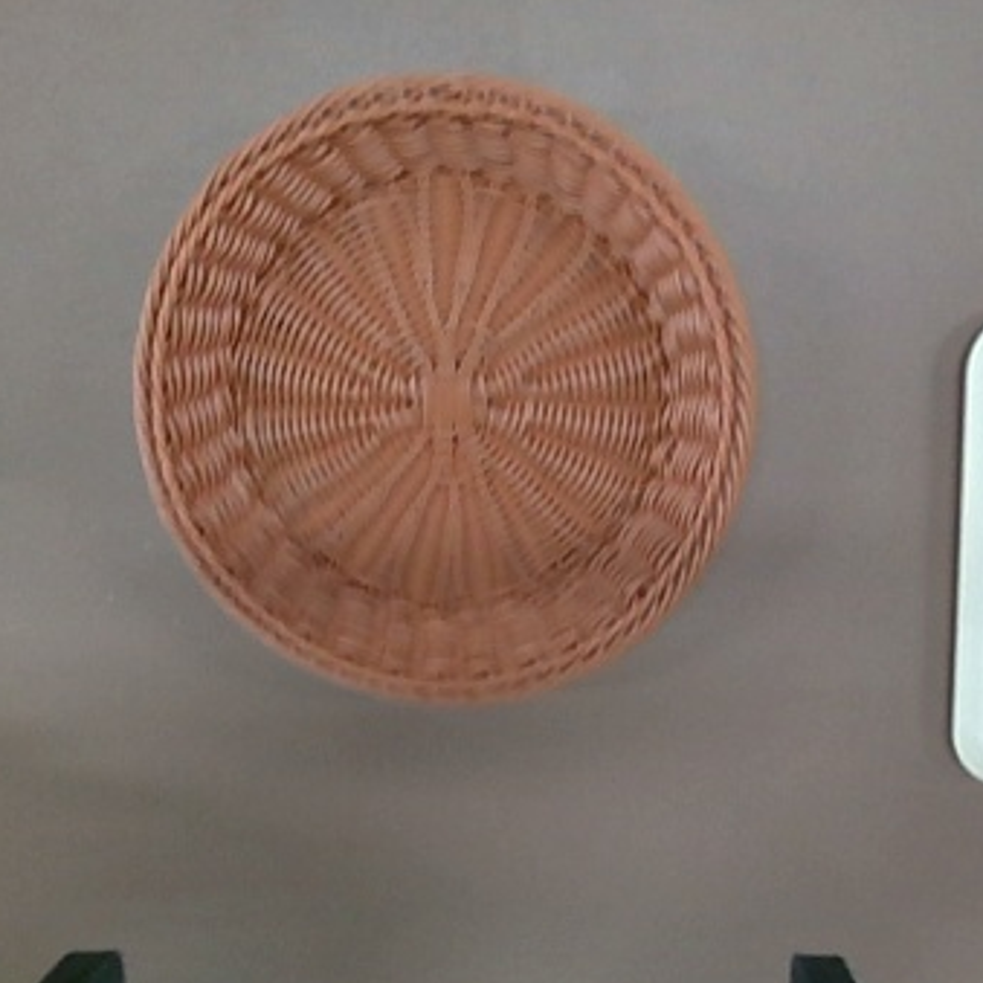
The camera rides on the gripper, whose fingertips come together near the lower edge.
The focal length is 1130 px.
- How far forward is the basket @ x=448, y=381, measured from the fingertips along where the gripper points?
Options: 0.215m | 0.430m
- 0.430m
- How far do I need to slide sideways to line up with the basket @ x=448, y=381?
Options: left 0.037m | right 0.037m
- left 0.037m
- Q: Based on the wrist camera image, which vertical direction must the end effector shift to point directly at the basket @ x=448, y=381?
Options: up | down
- up
